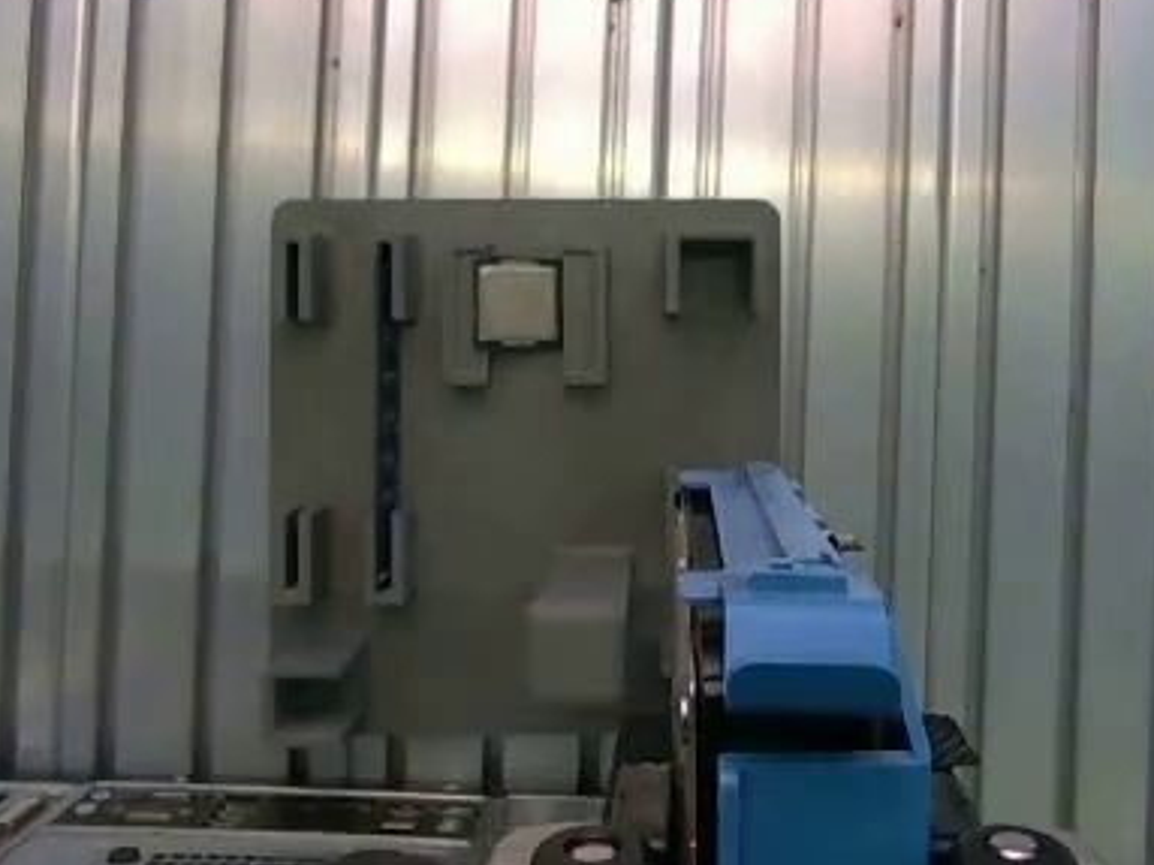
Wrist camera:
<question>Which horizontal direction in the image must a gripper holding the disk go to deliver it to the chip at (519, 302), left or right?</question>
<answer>left</answer>
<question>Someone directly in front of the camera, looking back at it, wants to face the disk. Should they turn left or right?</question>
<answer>left</answer>
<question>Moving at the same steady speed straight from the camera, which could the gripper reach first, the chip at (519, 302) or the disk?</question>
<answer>the disk</answer>
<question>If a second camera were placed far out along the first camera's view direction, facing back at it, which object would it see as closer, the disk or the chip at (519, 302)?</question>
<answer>the chip</answer>
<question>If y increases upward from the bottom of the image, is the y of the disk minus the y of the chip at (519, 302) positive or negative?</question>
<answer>negative</answer>
